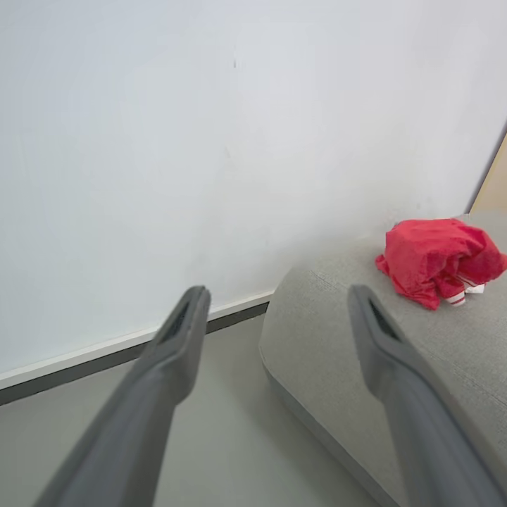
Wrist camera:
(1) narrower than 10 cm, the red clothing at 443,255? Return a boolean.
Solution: false
